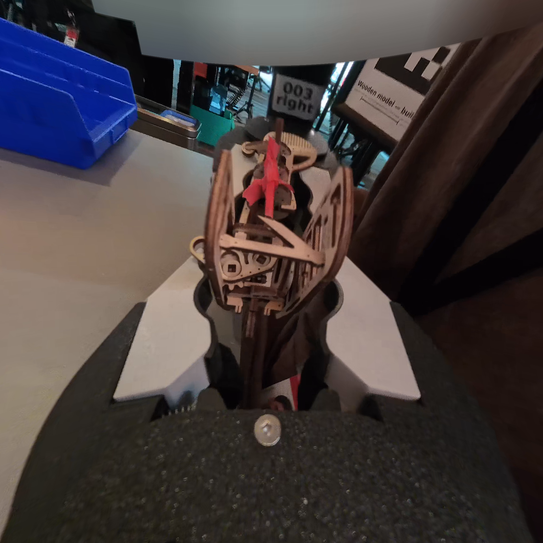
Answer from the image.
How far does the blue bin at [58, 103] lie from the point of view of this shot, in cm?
About 27.4 cm

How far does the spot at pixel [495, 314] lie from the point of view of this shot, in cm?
About 14.6 cm

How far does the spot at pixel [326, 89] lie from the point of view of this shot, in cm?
About 18.1 cm

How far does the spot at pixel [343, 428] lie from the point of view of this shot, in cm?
About 5.0 cm

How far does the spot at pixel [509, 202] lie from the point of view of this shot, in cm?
About 14.6 cm

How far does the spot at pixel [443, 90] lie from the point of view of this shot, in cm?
About 18.6 cm

